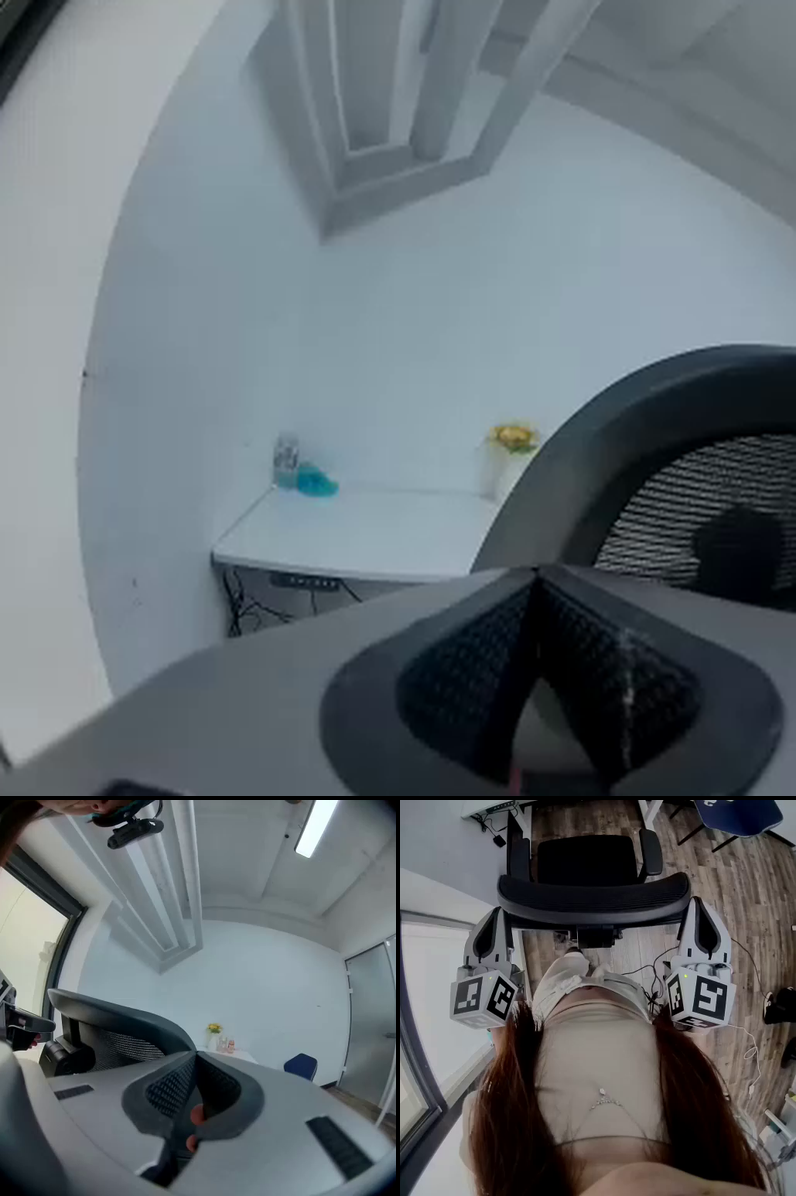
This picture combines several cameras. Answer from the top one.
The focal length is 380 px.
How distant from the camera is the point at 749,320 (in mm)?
1316

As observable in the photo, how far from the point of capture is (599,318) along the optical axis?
131.5cm

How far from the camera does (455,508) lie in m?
1.221

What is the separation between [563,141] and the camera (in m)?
1.278

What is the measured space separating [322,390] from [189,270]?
0.770 metres

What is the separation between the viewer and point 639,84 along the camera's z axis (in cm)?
127.0

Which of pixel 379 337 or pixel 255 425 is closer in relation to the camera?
pixel 255 425

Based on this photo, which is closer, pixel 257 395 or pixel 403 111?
pixel 257 395

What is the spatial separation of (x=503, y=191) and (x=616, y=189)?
1.751 ft

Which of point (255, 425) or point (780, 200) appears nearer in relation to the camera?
point (255, 425)

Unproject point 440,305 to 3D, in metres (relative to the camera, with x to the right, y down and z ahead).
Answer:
(0.141, -0.326, 1.311)

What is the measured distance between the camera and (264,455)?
1096 millimetres

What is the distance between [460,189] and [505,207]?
7.27 inches

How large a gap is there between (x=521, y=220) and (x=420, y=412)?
82.2 cm

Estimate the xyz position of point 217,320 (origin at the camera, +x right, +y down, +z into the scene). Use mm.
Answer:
(-338, -137, 706)

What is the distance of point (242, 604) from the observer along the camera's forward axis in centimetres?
84.7

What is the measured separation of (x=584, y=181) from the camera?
4.215 ft

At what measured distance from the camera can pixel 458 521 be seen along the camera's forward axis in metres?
1.118

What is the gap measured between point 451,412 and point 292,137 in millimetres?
958

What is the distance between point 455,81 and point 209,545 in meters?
1.271

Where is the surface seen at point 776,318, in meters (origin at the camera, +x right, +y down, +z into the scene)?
(1.971, -0.418, 1.315)
